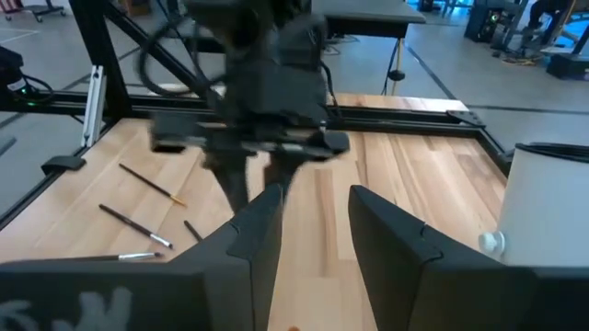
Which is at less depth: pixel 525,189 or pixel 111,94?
pixel 525,189
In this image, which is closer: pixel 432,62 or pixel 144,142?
pixel 144,142
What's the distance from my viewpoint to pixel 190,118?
about 9.2 inches
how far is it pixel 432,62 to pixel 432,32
about 65.4 inches
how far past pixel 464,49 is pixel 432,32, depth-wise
about 27.7 inches
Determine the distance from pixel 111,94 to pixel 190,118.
about 17.6 inches
